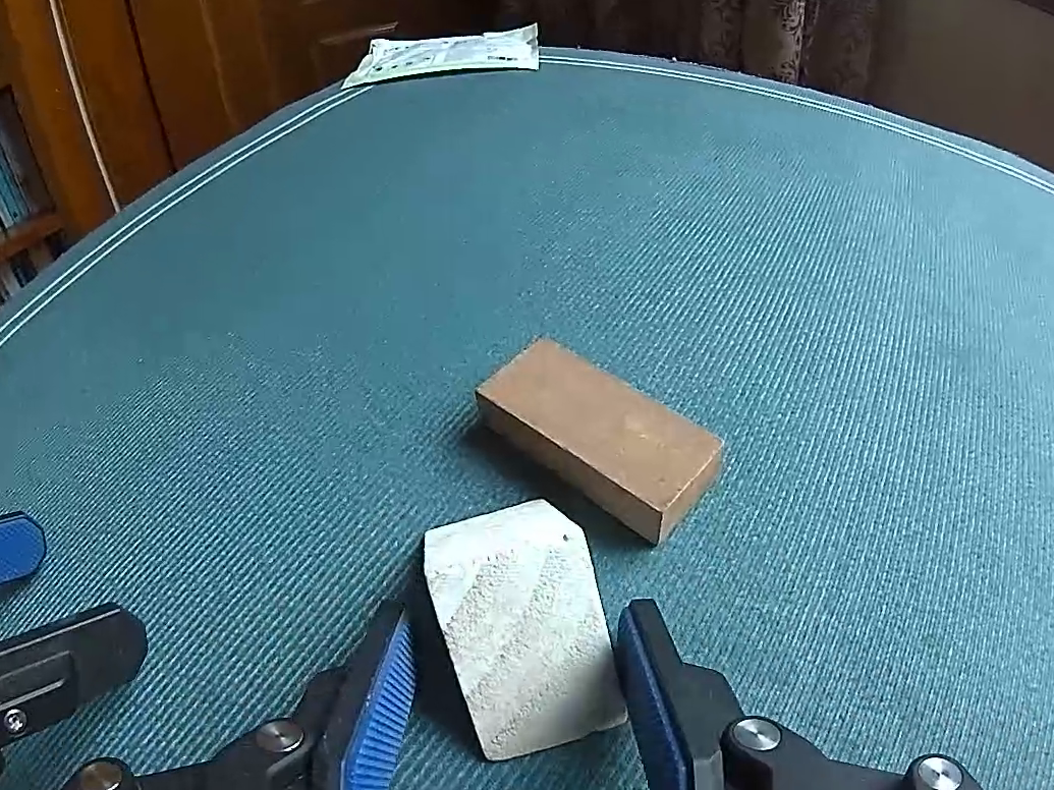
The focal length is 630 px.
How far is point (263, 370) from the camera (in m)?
0.193
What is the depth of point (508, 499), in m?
0.154
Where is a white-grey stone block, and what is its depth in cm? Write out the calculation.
Pixel: (510, 575)
Edges: (449, 650), (602, 607)
Apparent span = √((602 - 449)² + (650 - 607)²) = 159 px
Real span ≈ 2.8 cm
Depth = focal length × real span / apparent span = 630 × 2.8 / 159 = 11.1 cm
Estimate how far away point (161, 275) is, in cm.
24.5
